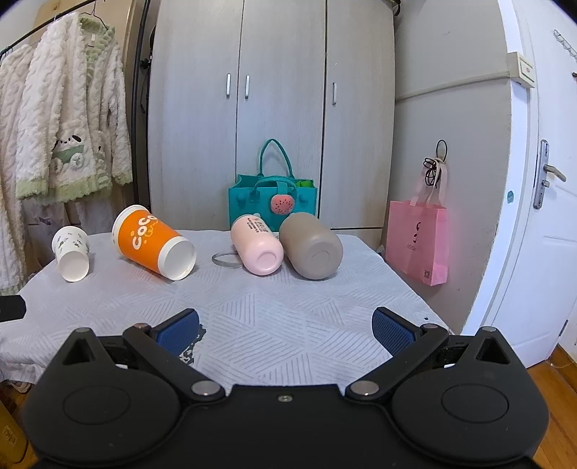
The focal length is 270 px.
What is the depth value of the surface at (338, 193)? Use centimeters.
112.8 cm
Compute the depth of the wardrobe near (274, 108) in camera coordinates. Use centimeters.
93.7 cm
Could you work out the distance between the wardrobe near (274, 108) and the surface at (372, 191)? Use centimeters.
56.7 cm
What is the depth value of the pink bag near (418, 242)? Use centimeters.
86.4 cm
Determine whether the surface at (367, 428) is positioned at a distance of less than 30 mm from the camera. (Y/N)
N
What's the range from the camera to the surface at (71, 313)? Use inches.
9.7 in
